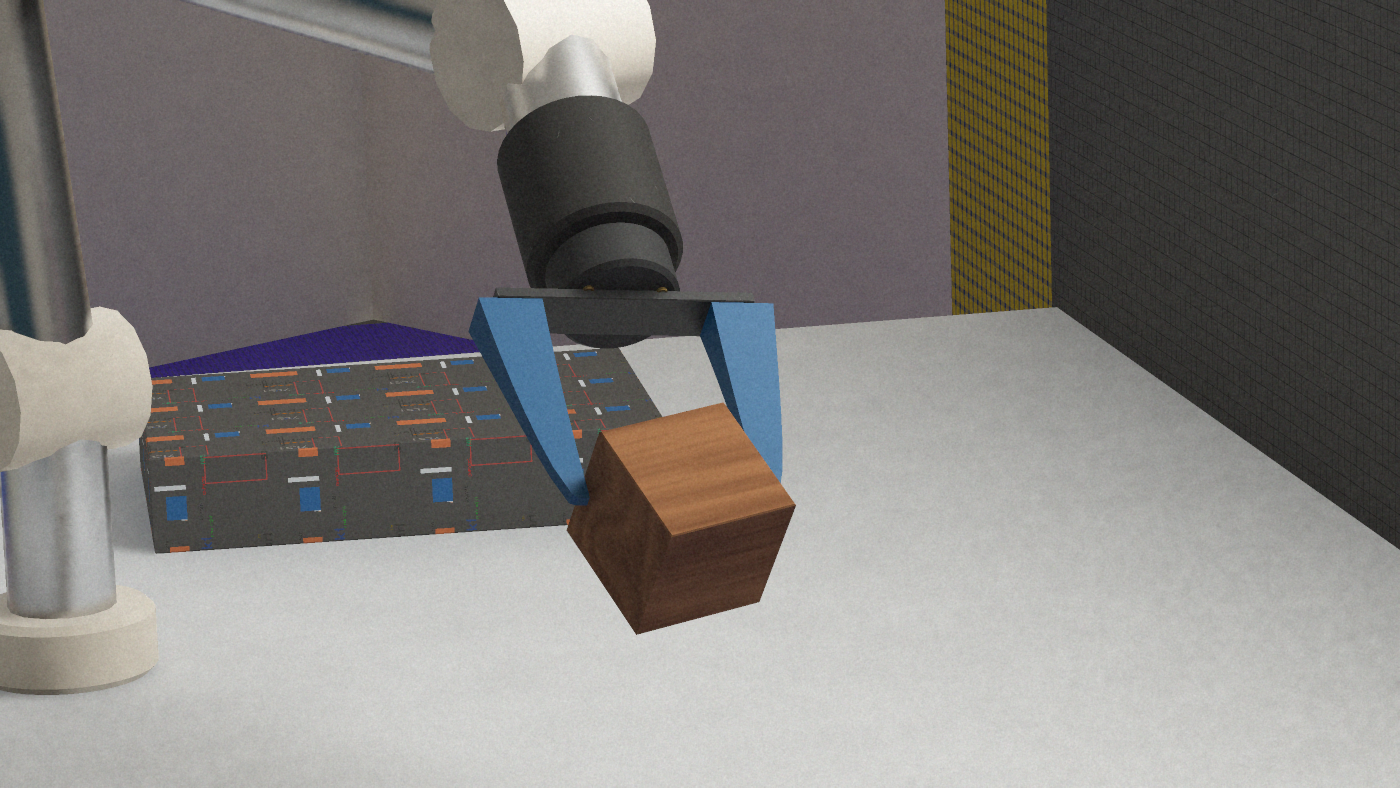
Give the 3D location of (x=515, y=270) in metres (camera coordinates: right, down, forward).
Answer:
(-0.273, -0.183, 7.405)

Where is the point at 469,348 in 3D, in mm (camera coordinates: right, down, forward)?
(-343, -68, 7450)

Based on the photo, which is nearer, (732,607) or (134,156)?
(732,607)

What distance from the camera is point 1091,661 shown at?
249.6 cm

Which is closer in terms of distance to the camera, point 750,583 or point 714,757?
point 750,583

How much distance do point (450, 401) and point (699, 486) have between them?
78.8 centimetres

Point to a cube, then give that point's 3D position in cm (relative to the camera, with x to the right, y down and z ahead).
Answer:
(680, 517), at (-0.8, 5.1, 207.9)

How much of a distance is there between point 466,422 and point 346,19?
51.0cm

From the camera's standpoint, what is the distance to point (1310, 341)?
2807 millimetres

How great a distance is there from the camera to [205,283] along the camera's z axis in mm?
7447

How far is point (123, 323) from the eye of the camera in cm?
251.2

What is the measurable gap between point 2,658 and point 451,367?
1.704 feet

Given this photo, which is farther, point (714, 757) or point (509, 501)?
point (509, 501)

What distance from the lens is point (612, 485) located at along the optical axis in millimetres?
2103

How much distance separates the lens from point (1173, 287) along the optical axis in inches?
120.44

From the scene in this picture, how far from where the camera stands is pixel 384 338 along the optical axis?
754.0 centimetres

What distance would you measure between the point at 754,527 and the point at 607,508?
64 mm

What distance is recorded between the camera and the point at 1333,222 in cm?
275.1
